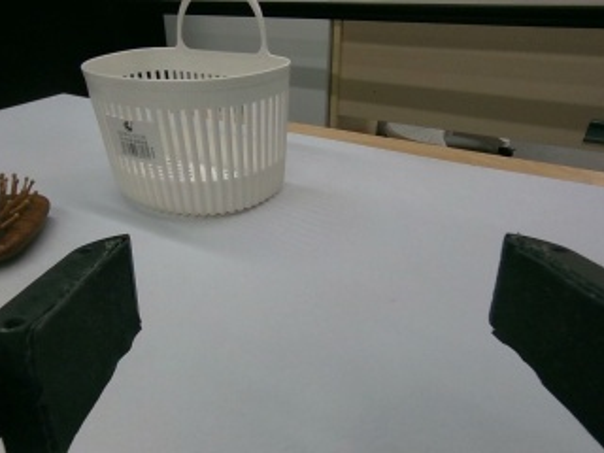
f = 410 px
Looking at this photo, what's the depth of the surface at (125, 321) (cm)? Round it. 9
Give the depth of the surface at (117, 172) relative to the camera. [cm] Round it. 31
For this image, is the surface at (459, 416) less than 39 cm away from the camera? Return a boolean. true
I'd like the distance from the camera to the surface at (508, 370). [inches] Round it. 7
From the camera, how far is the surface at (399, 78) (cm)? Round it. 140
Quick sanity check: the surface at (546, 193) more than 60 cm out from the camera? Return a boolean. false
